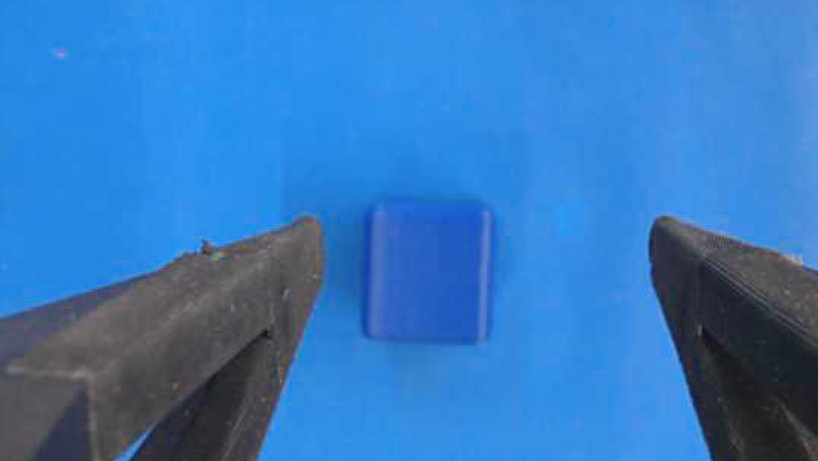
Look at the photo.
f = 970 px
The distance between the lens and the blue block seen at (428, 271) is 289 millimeters.
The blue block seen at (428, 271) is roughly 38 millimeters across.
